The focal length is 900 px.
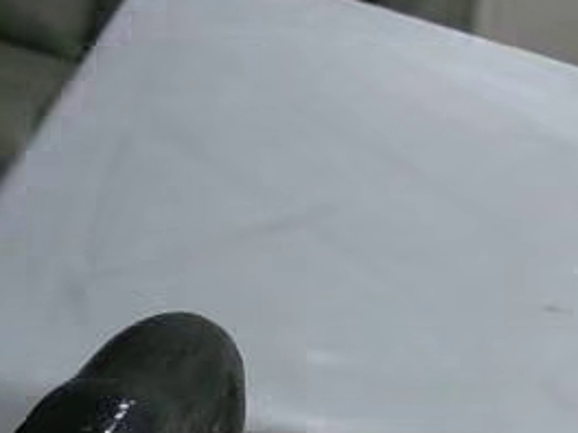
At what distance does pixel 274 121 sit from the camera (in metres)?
0.495

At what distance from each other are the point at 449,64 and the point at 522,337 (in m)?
0.493

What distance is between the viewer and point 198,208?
14.12 inches

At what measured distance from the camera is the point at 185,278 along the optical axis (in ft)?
0.987

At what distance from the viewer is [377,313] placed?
0.310 metres

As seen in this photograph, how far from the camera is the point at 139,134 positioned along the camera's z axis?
0.421 meters

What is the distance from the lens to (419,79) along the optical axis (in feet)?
2.277

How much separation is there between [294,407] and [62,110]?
231mm

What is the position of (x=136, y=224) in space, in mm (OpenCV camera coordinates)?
(-52, 3, 333)

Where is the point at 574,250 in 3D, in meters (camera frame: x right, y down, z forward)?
(0.140, 0.016, 0.423)

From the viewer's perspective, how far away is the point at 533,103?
0.730 metres

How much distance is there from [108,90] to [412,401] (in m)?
0.272

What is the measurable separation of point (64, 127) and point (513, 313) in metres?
0.207

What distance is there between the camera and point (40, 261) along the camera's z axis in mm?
291

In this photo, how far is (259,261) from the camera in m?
0.327

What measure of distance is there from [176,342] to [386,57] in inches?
25.92

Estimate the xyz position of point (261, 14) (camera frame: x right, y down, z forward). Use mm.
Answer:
(-18, -161, 741)
